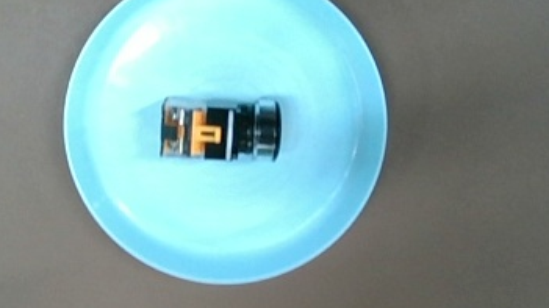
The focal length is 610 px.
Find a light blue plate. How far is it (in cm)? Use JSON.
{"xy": [221, 30], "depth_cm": 34.8}
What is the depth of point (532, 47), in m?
0.355
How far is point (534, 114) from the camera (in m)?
0.365
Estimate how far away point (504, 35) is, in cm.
35.3
